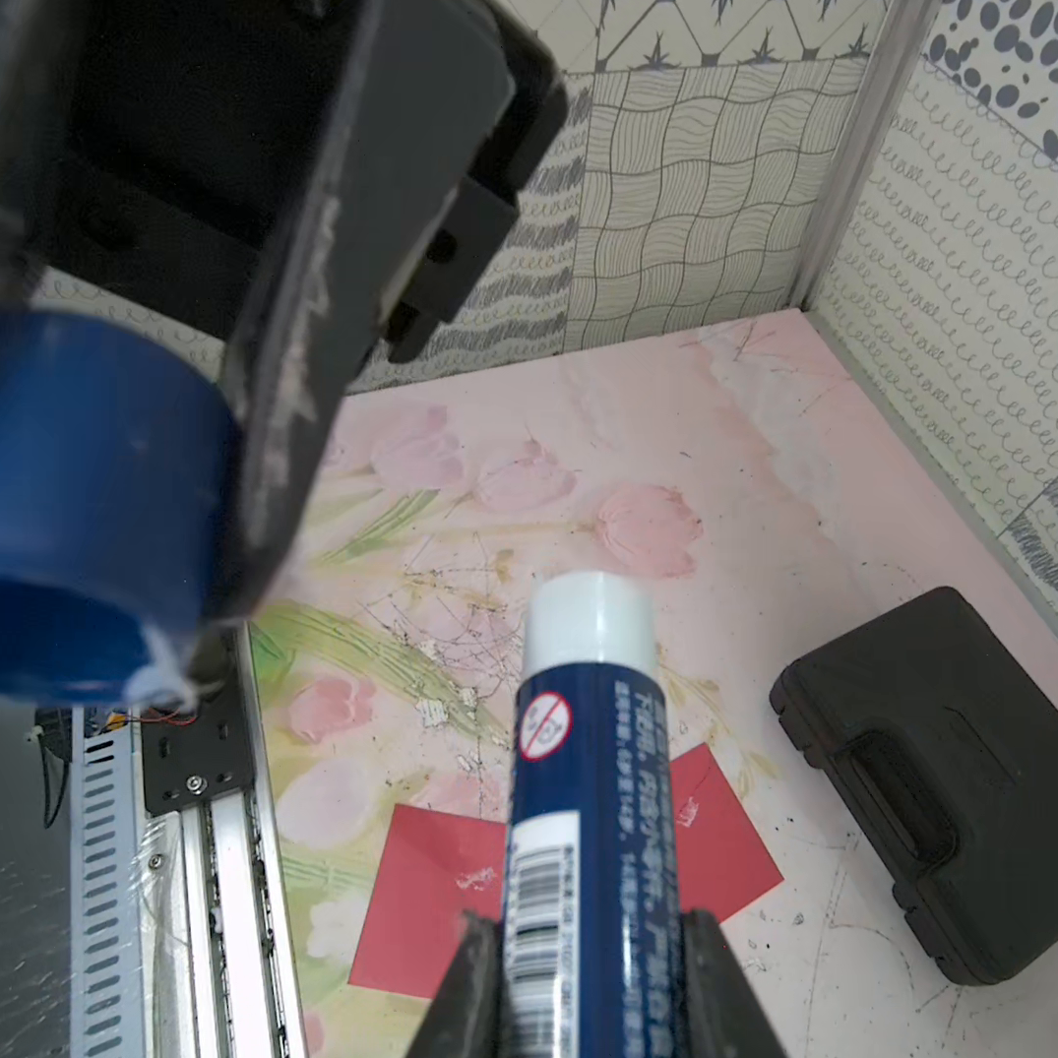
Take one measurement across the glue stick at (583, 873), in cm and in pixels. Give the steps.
True size ≈ 2.3 cm
Edge pixels: (506, 873), (676, 874)
Size in pixels = √((676 - 506)² + (874 - 873)²) = 170 px
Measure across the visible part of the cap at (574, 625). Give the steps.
True size ≈ 2.2 cm
Edge pixels: (526, 625), (653, 626)
Size in pixels = √((653 - 526)² + (626 - 625)²) = 127 px
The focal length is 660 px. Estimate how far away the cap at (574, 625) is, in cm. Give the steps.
Distance = focal length · true size / size in pixels = 660 · 2.2 / 127 = 11.4 cm
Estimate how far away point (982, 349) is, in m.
0.675
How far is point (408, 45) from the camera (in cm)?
8.4
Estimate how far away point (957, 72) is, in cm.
63.3
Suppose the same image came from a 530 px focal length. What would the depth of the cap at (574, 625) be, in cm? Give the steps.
Distance = focal length · true size / size in pixels = 530 · 2.2 / 127 = 9.2 cm
